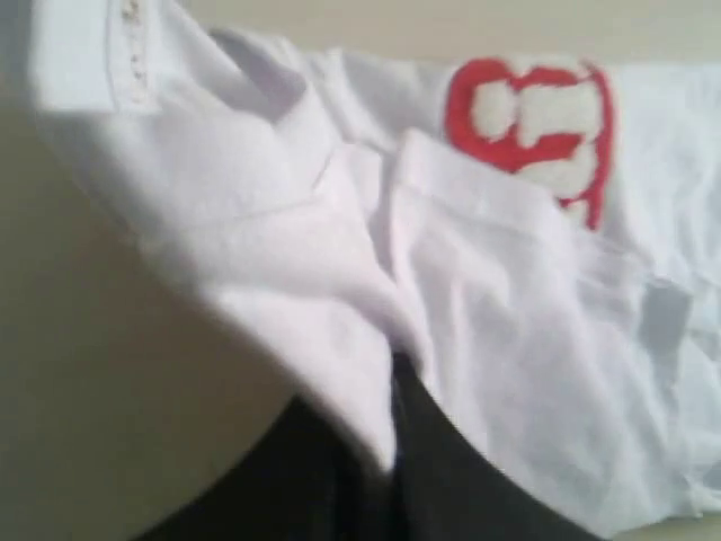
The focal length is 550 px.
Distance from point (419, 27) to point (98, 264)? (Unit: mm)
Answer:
166 mm.
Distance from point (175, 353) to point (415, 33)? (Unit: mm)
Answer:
167 mm.
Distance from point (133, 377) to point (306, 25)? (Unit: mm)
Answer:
147 mm.
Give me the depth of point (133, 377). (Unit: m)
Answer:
0.17 m.
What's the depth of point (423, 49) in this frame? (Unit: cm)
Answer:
25 cm.
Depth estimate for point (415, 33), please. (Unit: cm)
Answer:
25 cm.
